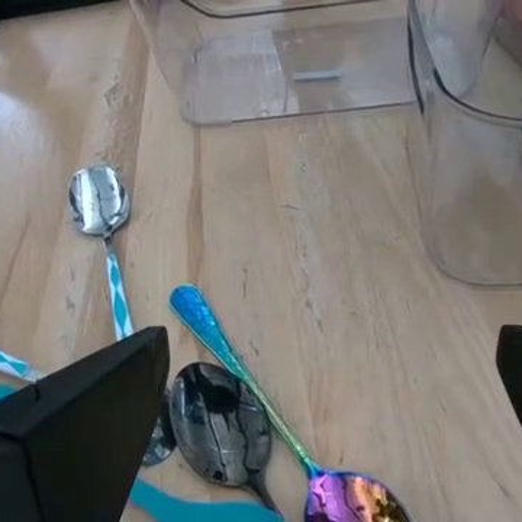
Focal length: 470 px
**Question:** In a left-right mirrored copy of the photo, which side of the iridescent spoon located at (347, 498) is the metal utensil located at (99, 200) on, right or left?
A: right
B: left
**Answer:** A

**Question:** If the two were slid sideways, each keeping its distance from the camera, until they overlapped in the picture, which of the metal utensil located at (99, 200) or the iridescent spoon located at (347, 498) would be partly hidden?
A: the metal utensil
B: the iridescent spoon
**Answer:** A

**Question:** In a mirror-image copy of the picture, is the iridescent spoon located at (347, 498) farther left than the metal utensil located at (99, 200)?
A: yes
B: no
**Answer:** A

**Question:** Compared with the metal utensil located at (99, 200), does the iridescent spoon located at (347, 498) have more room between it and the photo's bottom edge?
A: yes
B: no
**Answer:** B

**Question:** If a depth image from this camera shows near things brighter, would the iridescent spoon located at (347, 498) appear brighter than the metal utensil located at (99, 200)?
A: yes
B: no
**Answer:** A

